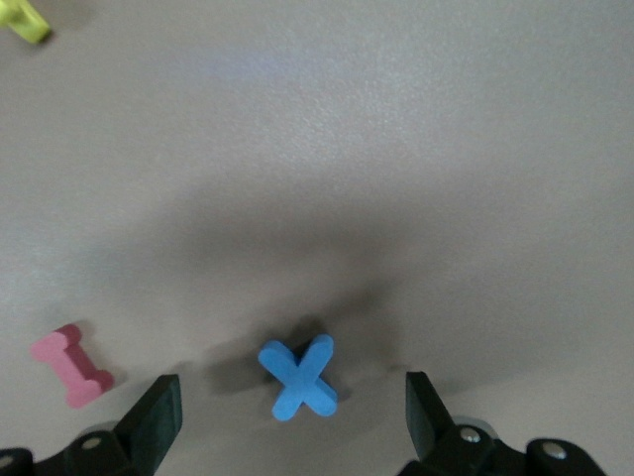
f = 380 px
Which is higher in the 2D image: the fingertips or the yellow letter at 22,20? the yellow letter at 22,20
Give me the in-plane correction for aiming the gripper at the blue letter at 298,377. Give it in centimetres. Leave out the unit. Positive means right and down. 0.3, -0.8
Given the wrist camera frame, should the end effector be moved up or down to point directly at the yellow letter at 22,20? up
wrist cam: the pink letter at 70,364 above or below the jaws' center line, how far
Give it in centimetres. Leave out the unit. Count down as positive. -1.2
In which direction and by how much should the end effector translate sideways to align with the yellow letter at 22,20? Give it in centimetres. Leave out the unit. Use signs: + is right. -8.7
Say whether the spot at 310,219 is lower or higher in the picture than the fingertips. higher
